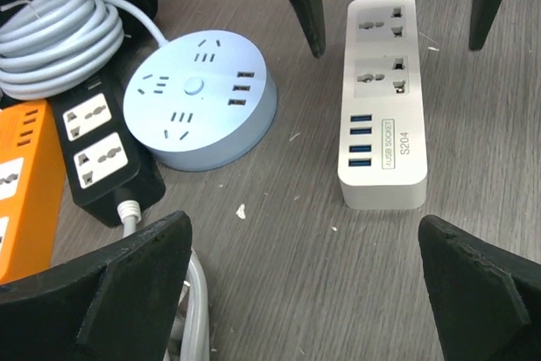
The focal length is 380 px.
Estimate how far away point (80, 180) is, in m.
0.247
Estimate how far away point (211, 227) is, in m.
0.245
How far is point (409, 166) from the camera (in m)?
0.202
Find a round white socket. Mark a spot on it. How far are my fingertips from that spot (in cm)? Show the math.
Where the fingertips would meet: pixel (305, 221), depth ≈ 14.9 cm
Round white socket: pixel (201, 96), depth ≈ 26.3 cm
Forward = object depth − fingertip depth = 26.3 − 14.9 = 11.4 cm
Right of the fingertips ≈ -7.4 cm
Down from the fingertips ≈ -7.3 cm
Distance = √(forward² + right² + down²) = √(11.4² + (-7.4)² + (-7.3)²) = 15.4 cm
